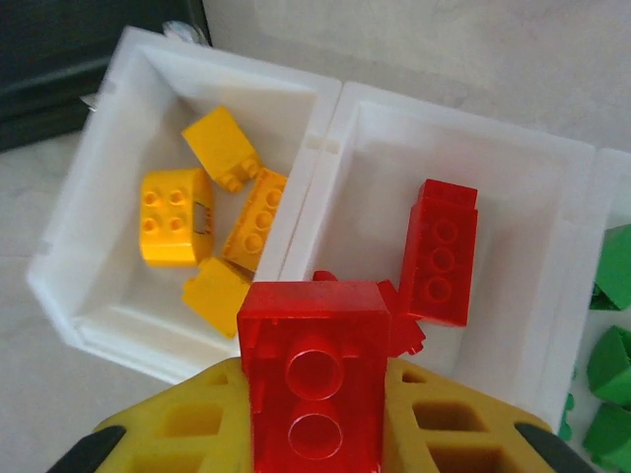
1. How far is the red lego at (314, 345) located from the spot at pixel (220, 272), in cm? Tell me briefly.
Somewhere around 16.3 cm.
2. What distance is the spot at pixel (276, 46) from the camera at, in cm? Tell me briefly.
Estimated at 28.2 cm.
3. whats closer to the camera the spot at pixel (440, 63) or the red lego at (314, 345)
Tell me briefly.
The nearer one is the red lego at (314, 345).
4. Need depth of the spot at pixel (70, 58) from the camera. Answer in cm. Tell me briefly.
Somewhere near 22.0 cm.
